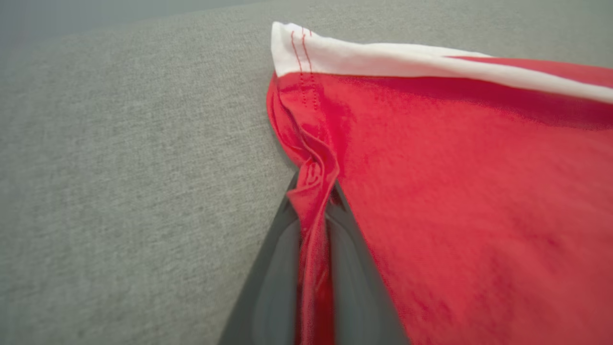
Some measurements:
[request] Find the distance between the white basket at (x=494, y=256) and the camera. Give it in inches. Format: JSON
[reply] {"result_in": null}
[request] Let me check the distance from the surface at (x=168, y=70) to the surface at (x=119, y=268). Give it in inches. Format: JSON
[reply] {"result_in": 4.3}
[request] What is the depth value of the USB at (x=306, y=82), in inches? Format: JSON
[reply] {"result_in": null}
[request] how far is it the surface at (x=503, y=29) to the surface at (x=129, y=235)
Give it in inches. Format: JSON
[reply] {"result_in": 11.5}
